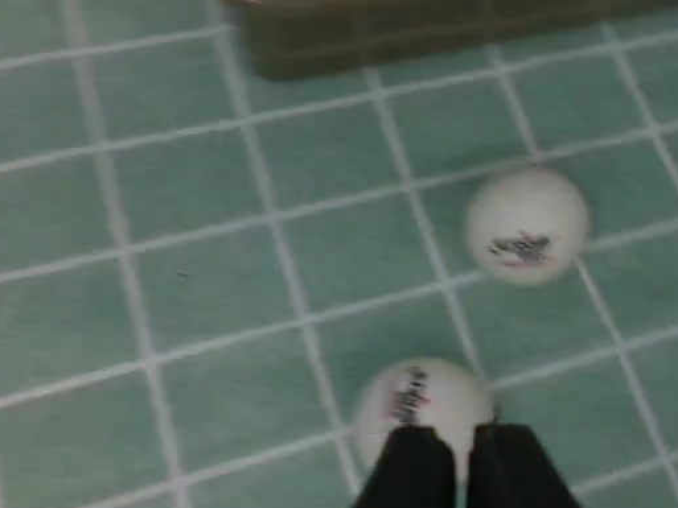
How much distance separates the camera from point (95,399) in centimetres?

31.7cm

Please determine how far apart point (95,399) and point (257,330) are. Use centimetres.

4.5cm

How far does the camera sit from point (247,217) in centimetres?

34.3cm

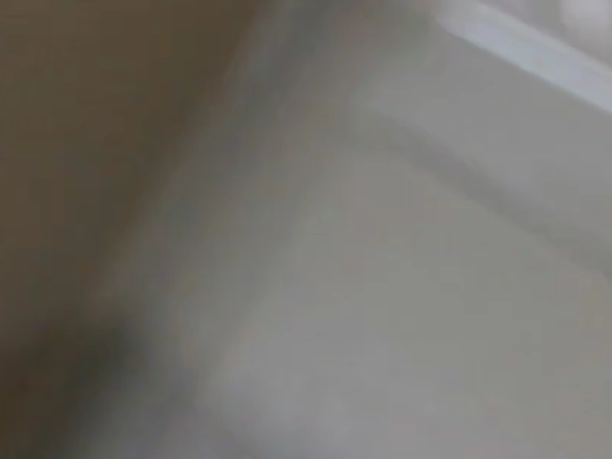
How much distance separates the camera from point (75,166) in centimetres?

29.6cm

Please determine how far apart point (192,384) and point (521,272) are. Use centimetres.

7.8cm

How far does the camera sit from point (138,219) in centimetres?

31.4cm

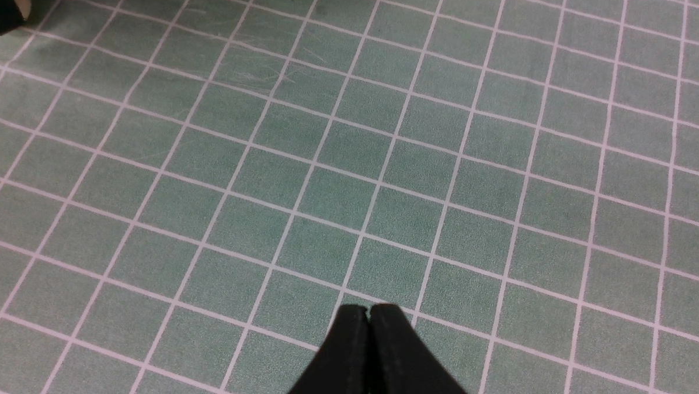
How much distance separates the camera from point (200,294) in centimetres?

33.1cm

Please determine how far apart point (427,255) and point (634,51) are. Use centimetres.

24.1cm

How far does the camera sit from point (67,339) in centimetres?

31.8cm

